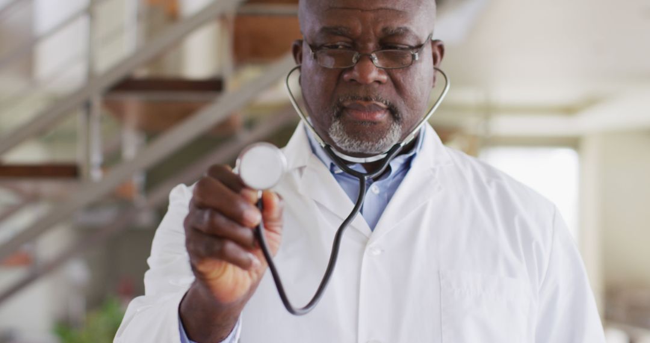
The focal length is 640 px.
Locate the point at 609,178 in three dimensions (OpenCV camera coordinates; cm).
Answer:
(362, 9, 809)

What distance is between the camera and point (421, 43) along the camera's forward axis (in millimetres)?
1015

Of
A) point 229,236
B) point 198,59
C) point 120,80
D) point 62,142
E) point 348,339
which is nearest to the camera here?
point 229,236

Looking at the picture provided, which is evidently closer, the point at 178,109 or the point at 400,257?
the point at 400,257

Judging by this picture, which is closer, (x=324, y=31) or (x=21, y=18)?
(x=324, y=31)

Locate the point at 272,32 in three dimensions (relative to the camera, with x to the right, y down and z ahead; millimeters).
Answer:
(-194, -512, 2348)

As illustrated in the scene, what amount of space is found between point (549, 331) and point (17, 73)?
4.01m

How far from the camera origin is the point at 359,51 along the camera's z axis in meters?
0.98

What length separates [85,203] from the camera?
1.88m

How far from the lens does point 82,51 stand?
3.63 meters

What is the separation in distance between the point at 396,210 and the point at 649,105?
19.2ft

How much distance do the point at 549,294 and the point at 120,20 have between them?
11.0 feet

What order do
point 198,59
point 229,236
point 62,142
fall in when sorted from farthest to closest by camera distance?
point 62,142 → point 198,59 → point 229,236

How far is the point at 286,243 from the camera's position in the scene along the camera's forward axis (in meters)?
1.04

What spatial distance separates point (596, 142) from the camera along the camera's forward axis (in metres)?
7.76

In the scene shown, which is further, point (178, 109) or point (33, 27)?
point (33, 27)

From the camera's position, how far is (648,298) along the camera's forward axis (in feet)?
24.4

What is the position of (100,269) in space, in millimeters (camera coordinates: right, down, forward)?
(-2320, 1018, 6586)

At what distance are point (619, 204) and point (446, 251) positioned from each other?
311 inches

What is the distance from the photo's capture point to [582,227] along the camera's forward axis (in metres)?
7.88

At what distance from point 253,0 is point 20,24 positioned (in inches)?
92.0

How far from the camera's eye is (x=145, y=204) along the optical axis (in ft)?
10.9

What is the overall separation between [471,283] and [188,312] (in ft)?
1.51
